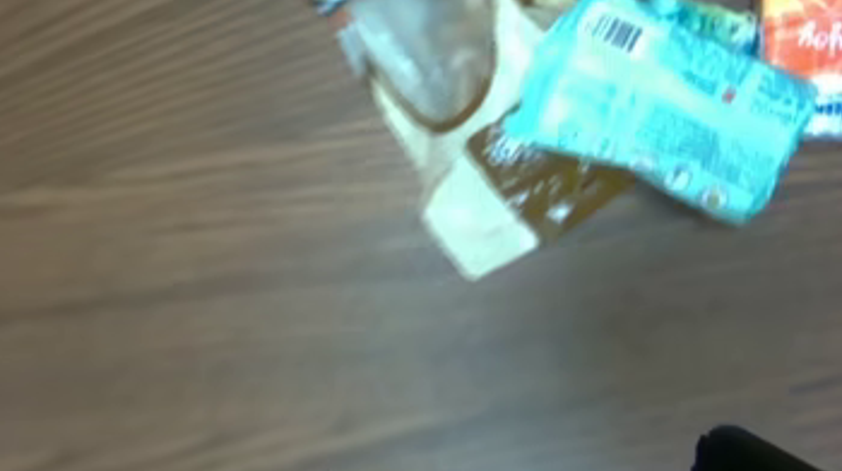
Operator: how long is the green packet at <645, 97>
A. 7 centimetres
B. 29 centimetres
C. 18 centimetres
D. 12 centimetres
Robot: D. 12 centimetres
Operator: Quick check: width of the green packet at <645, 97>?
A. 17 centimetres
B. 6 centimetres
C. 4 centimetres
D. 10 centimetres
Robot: B. 6 centimetres
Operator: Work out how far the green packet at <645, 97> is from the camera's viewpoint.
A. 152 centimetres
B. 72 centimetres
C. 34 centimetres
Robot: C. 34 centimetres
